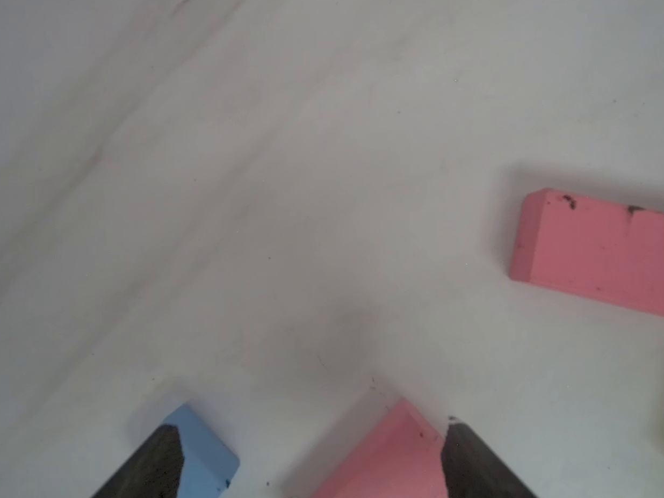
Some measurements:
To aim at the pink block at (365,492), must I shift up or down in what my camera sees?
down
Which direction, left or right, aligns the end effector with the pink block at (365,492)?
right
